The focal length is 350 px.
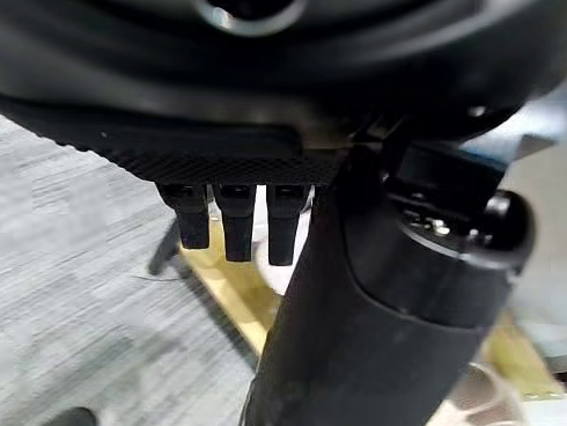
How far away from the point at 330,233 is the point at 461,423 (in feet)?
1.602

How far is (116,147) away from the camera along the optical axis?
0.063m

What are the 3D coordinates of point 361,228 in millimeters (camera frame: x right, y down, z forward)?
(13, 3, 62)

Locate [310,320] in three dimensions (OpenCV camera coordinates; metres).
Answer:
(0.006, 0.022, 0.071)

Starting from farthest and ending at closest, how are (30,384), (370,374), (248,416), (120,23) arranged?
(30,384) > (248,416) > (370,374) > (120,23)

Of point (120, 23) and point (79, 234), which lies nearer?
point (120, 23)

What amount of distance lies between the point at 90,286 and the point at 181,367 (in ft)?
0.701

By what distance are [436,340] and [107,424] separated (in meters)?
0.637

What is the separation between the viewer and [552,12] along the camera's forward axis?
1.83 inches

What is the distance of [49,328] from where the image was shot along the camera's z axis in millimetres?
530

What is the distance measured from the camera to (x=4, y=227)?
1.814 feet

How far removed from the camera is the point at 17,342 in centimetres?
50.4

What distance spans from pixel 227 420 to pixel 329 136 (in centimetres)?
70.1

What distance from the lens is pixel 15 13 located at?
46 mm

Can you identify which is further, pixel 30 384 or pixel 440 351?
pixel 30 384

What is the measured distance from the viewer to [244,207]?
0.149 m

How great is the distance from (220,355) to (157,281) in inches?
7.39

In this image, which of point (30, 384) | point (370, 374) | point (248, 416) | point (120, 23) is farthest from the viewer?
point (30, 384)

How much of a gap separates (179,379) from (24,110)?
64.8 cm

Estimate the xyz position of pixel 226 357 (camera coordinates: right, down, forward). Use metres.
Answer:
(-0.113, 0.283, 0.663)

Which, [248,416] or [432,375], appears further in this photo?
[248,416]

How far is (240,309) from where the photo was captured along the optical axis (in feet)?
2.028

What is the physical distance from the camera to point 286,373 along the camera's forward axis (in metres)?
0.077
